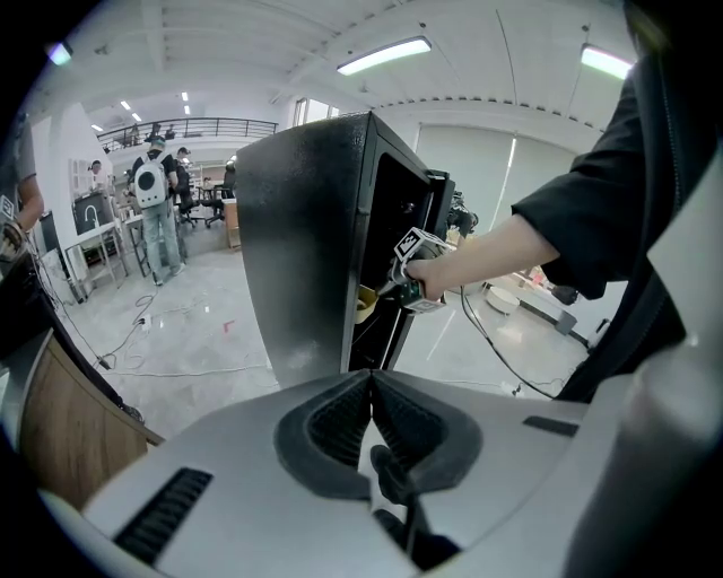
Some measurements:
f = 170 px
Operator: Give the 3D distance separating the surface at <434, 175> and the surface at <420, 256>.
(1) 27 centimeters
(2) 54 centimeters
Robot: 1
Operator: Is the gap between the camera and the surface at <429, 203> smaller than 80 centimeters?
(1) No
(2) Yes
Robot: 2
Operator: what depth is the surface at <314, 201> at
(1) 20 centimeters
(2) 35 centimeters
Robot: 1
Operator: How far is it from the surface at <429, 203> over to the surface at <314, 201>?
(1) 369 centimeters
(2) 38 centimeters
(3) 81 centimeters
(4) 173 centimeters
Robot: 2
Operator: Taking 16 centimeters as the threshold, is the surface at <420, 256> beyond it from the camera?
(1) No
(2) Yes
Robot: 2
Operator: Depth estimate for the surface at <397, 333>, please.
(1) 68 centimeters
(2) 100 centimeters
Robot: 1
